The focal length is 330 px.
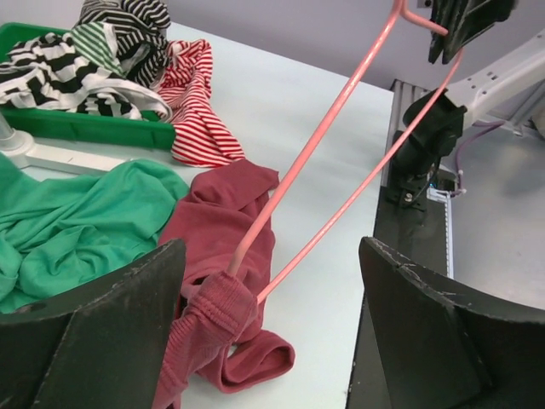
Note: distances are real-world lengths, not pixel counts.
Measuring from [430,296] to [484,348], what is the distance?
0.02 m

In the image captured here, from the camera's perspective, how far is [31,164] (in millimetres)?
499

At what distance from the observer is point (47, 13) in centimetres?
68.2

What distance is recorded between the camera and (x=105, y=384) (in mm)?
80

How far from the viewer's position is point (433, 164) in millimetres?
581

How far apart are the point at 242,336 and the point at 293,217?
20.4 cm

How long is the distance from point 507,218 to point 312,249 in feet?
1.24

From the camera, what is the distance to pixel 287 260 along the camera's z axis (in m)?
0.47

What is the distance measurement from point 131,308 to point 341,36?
0.84 m

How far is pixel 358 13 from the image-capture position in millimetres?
742

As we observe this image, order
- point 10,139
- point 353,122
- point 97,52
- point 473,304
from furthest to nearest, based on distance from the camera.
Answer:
point 353,122, point 97,52, point 10,139, point 473,304

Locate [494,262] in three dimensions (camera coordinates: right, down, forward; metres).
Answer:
(0.350, 0.089, 0.526)

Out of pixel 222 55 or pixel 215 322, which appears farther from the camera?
pixel 222 55

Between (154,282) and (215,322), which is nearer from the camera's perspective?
(154,282)

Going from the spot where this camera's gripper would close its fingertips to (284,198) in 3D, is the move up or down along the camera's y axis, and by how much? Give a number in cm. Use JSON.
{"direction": "up", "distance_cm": 3.2}

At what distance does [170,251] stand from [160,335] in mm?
31

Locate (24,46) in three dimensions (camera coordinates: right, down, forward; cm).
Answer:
(-41.7, -26.6, 54.8)

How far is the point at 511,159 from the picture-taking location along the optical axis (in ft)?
2.30

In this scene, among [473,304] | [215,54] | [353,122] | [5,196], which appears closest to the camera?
[473,304]

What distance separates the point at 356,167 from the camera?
24.12 inches

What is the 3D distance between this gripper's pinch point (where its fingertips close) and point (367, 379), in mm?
325

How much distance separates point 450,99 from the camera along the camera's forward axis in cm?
50.6

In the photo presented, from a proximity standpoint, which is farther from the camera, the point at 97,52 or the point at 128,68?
the point at 128,68

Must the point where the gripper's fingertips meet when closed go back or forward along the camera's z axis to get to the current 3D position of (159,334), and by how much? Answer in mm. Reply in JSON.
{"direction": "back", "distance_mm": 33}

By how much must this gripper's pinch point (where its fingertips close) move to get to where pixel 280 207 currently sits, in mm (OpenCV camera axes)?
(10, -17, 379)

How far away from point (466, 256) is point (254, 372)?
1.256ft

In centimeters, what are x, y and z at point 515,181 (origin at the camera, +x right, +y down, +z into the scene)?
(48.0, -5.0, 65.7)
